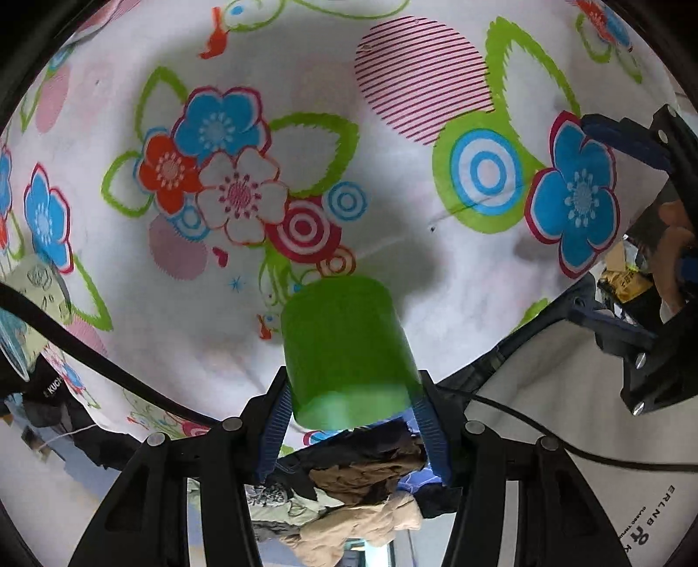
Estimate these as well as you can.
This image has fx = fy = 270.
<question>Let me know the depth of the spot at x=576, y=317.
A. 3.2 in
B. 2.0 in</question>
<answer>A</answer>
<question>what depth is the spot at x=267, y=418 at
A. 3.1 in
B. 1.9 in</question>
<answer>A</answer>
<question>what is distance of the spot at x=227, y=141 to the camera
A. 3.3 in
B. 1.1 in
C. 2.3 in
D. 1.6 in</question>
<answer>A</answer>
